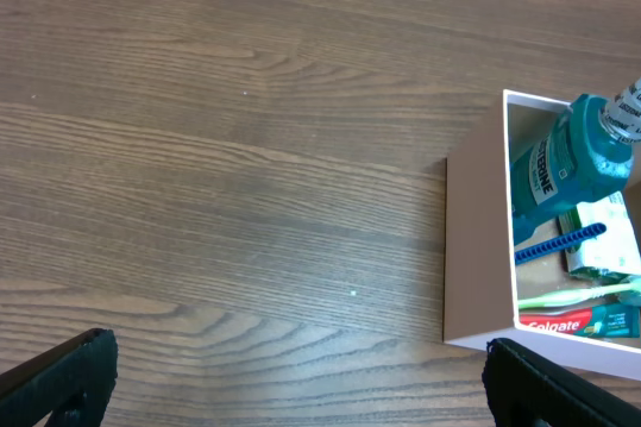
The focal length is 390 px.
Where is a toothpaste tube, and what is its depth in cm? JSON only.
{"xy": [604, 320], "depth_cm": 32.8}
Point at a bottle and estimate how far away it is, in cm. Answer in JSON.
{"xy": [571, 170], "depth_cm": 26.2}
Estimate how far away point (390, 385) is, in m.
0.305
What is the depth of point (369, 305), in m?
0.328
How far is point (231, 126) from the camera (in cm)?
38.6
